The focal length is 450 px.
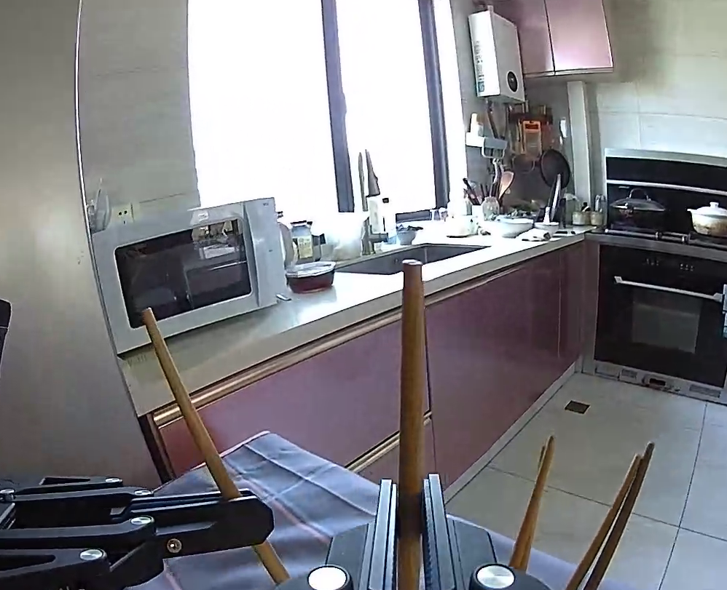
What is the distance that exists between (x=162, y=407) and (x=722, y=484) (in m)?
1.810

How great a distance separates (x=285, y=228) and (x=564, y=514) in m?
1.262

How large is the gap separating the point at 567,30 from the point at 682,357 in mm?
1922

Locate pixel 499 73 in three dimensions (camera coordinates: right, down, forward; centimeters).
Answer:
(69.4, -125.4, 216.8)

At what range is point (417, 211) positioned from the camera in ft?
7.443

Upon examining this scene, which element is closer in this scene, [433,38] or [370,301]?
[370,301]

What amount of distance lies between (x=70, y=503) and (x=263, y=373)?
670 mm

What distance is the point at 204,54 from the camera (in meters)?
1.310

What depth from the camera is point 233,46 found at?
4.576 feet

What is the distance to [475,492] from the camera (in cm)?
142.7

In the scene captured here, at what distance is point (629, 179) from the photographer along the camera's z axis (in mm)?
2170

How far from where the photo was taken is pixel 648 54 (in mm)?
1982

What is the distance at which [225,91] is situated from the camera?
1401mm

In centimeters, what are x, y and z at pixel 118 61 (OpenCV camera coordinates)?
(-69.3, -69.5, 100.6)

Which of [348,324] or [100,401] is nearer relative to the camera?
[100,401]

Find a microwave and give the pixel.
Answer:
[184,273]

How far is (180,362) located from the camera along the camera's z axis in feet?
2.386

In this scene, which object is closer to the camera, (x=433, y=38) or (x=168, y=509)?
(x=168, y=509)
